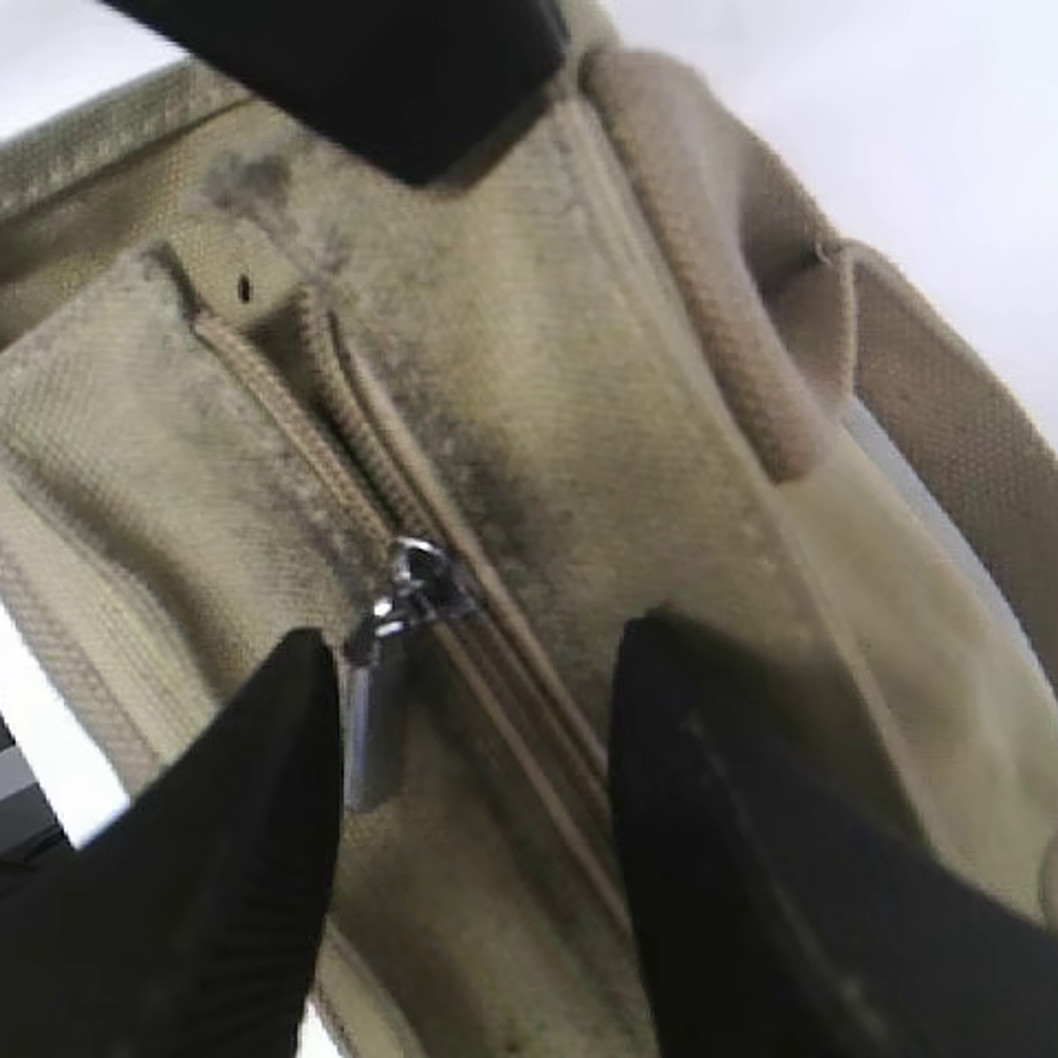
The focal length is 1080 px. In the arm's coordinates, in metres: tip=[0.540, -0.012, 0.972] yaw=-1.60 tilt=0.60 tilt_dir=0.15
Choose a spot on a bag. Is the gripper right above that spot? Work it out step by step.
Bag: at (254, 386)
Going straight down, the gripper lands at: (485, 712)
Offset right in the image ≈ -0.026 m
Offset up in the image ≈ 0.038 m
Image right, in the arm's axes = (cos(yaw), sin(yaw)) = (cos(-1.60), sin(-1.60)) = (-0.029, -1.000)
Image up, in the arm's axes = (-sin(yaw), cos(yaw)) = (1.000, -0.029)
Move = offset right × image right + offset up × image up = -0.026 × (-0.029, -1.000) + 0.038 × (1.000, -0.029) = (0.039, 0.025) m
Goal = tip + move = (0.540, -0.012) + (0.039, 0.025) = (0.579, 0.013) m
Distance to move = √(0.039² + 0.025²) = 0.046 m
Lined up (within 0.02 m)? 0.046 ≥ 0.02, so no
